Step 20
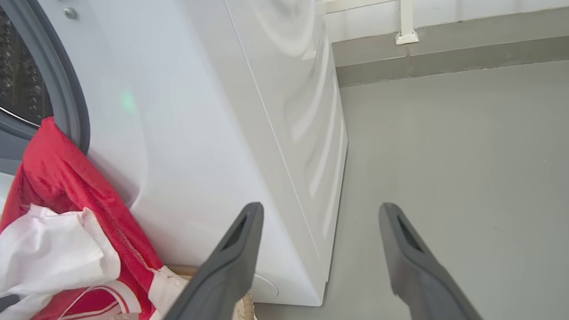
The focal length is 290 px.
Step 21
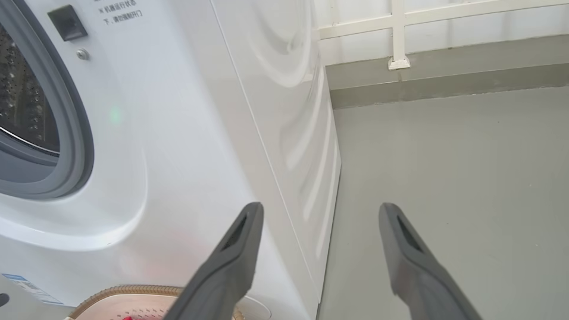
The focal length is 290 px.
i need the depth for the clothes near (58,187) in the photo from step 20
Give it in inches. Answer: 13.1 inches
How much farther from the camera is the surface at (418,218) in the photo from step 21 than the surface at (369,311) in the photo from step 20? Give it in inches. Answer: 6.2 inches
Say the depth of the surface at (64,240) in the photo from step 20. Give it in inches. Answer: 12.4 inches
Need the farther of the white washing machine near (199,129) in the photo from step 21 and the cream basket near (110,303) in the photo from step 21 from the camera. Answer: the cream basket
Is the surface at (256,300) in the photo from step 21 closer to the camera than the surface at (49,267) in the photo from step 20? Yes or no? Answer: no
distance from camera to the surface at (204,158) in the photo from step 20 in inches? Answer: 10.4 inches
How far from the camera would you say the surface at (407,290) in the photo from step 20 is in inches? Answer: 2.9 inches
